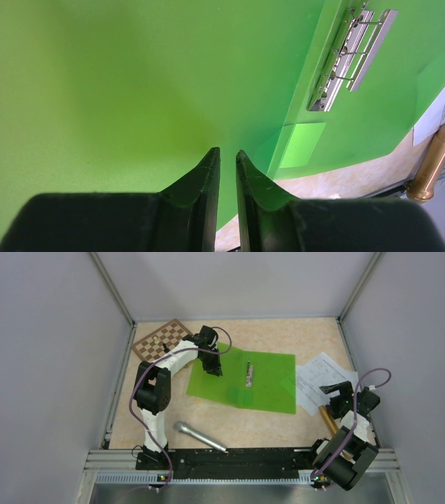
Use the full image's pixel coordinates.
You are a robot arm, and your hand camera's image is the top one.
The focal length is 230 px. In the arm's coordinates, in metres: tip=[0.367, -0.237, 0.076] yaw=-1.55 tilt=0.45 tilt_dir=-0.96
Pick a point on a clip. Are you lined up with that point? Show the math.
Clip: pixel (348, 53)
Going straight down, the gripper lands at: (200, 111)
Gap right in the picture ≈ 0.139 m
Gap up in the picture ≈ 0.038 m
Picture right, in the arm's axes = (cos(yaw), sin(yaw)) = (cos(-1.55), sin(-1.55)) = (0.021, -1.000)
Picture up, in the arm's axes = (-sin(yaw), cos(yaw)) = (1.000, 0.021)
Move = gap right × picture right + gap up × picture up = 0.139 × (0.021, -1.000) + 0.038 × (1.000, 0.021) = (0.041, -0.138) m
Target = tip + move = (0.367, -0.237) + (0.041, -0.138) = (0.408, -0.375) m
Distance to move = √(0.041² + (-0.138)²) = 0.144 m
Lined up (within 0.02 m)? 0.144 ≥ 0.02, so no
